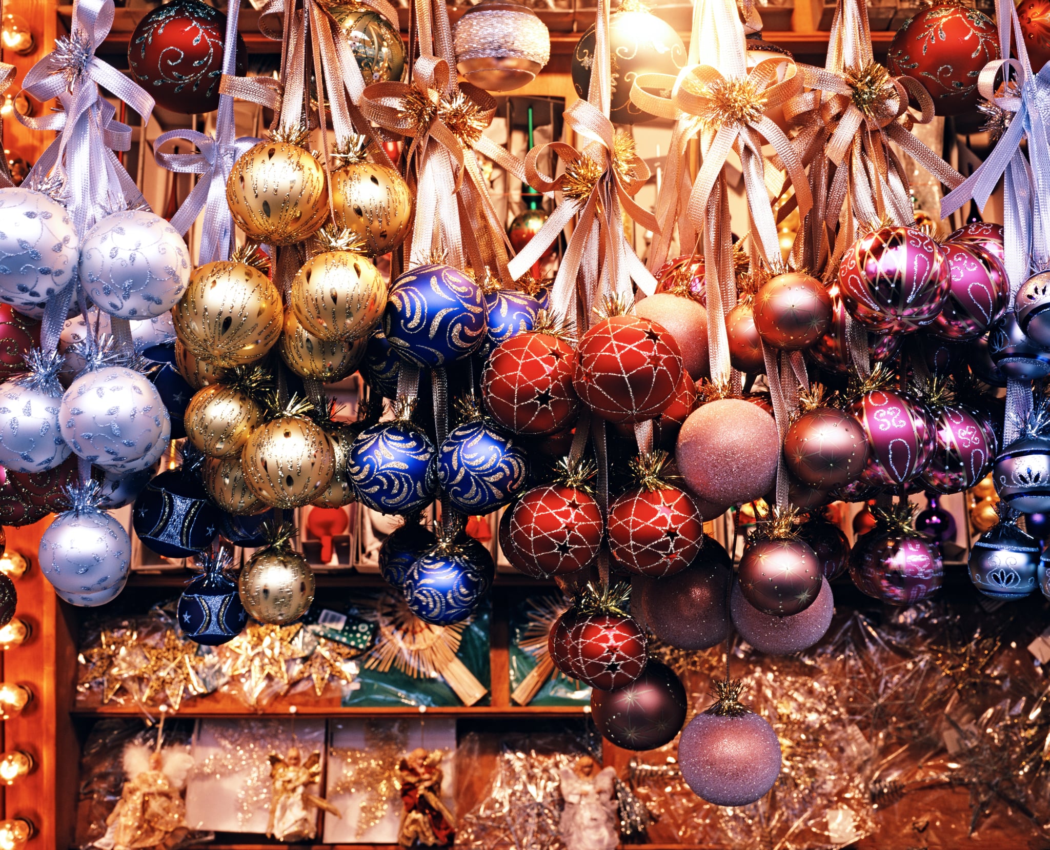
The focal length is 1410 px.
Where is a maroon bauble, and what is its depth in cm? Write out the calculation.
Position in the image: (893, 280)
Edge pixels: (839, 276), (950, 283)
Apparent size = sqrt((950 - 839)^2 + (283 - 276)^2) = 111 px
Actual size ≈ 8.1 cm
Distance = focal length * actual size / apparent size = 1410 * 8.1 / 111 = 102.9 cm
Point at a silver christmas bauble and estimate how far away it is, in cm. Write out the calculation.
Position in the image: (135, 264)
Edge pixels: (85, 236), (182, 293)
Apparent size = sqrt((182 - 85)^2 + (293 - 236)^2) = 113 px
Actual size ≈ 8.1 cm
Distance = focal length * actual size / apparent size = 1410 * 8.1 / 113 = 101.1 cm
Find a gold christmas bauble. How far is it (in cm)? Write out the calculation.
Position in the image: (278, 191)
Edge pixels: (274, 138), (281, 243)
Apparent size = sqrt((281 - 274)^2 + (243 - 138)^2) = 105 px
Actual size ≈ 7.9 cm
Distance = focal length * actual size / apparent size = 1410 * 7.9 / 105 = 106.1 cm
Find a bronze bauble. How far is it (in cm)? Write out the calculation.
Position in the image: (229, 314)
Edge pixels: (173, 317), (280, 309)
Apparent size = sqrt((280 - 173)^2 + (317 - 309)^2) = 107 px
Actual size ≈ 7.9 cm
Distance = focal length * actual size / apparent size = 1410 * 7.9 / 107 = 104.1 cm
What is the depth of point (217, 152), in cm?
116.5
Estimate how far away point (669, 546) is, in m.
1.043
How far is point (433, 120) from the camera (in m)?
1.147
